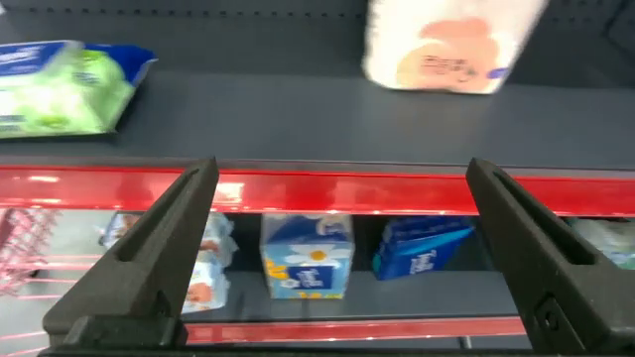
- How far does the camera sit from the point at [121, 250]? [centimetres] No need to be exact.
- 8 centimetres
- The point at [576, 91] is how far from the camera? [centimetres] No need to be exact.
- 39 centimetres
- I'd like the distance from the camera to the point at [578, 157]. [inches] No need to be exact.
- 12 inches
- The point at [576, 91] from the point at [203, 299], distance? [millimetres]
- 623 millimetres
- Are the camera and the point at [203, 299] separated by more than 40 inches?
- no
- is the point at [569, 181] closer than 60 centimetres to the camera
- yes
